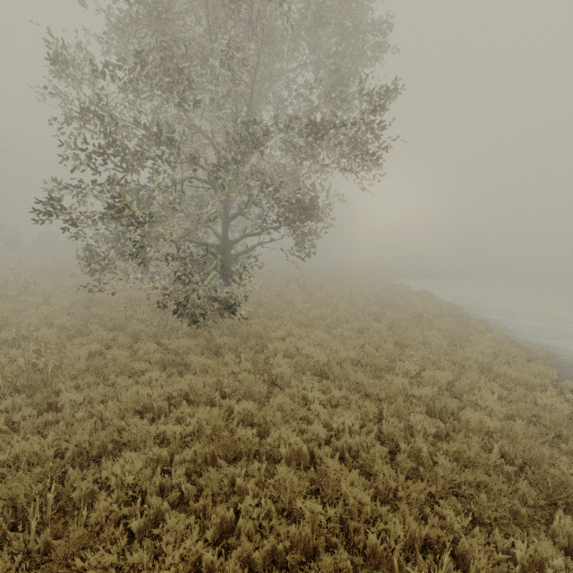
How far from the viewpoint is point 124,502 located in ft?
13.6

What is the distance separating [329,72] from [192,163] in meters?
6.78

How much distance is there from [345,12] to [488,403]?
13208 millimetres

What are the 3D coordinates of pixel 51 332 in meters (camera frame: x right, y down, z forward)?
(-7.50, 1.47, 9.15)

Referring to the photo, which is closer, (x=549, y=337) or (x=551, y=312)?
(x=549, y=337)

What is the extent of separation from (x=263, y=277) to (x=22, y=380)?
1921 cm

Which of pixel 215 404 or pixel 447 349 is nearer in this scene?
pixel 215 404

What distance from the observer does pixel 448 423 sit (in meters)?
6.44

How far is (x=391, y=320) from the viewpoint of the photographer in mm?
13703

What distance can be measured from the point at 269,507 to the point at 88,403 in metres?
4.48

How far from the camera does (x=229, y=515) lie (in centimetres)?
386

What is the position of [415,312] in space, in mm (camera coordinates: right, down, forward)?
(6936, 1368, 15359)

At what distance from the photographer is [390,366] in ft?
31.0

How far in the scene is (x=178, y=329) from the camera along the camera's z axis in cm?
1138

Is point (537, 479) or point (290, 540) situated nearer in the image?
point (290, 540)

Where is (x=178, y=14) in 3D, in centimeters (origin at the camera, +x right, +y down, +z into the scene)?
(-302, -761, 802)

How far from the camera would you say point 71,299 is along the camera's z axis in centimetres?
1398

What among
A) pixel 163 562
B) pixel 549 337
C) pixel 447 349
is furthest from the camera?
pixel 549 337

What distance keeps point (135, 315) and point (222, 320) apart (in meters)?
3.35

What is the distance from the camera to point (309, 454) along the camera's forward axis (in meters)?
5.35

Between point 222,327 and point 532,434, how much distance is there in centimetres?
945

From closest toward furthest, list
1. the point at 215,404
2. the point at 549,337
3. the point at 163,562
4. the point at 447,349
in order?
the point at 163,562, the point at 215,404, the point at 447,349, the point at 549,337

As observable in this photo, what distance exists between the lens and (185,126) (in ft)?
32.0
